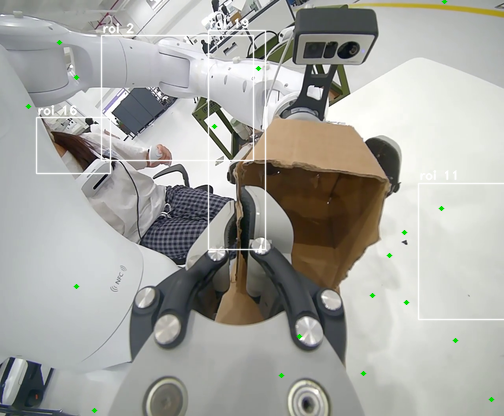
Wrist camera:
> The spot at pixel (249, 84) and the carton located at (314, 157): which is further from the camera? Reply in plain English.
The spot at pixel (249, 84), by depth.
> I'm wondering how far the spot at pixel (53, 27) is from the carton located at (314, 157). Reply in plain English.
It comes to 42.6 centimetres.
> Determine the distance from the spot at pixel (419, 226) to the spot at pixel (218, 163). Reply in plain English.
211.1 centimetres
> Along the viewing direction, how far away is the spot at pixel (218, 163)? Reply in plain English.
Estimated at 225.0 centimetres.
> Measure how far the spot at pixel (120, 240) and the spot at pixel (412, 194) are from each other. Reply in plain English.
Somewhere around 51.2 centimetres.
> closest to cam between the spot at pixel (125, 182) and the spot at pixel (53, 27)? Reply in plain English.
The spot at pixel (53, 27) is in front.
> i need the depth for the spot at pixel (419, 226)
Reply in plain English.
That's 28.4 centimetres.
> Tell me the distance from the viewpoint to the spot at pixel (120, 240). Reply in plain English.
30.9 centimetres from the camera.
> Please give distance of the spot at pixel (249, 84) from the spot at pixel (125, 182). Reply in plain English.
Straight line: 66.3 centimetres.
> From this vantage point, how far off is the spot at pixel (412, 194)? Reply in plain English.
It's about 31.5 centimetres away.
